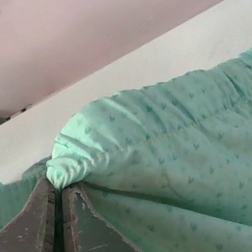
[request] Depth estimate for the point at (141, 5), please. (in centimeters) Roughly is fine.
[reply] ~55cm
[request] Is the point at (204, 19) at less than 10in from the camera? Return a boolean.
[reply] false
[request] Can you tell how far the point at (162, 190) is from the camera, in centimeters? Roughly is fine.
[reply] ~16cm
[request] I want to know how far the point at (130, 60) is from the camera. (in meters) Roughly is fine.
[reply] ~0.49m
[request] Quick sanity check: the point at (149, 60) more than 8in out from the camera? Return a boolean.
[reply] true
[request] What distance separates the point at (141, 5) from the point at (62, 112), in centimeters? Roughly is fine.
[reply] ~18cm
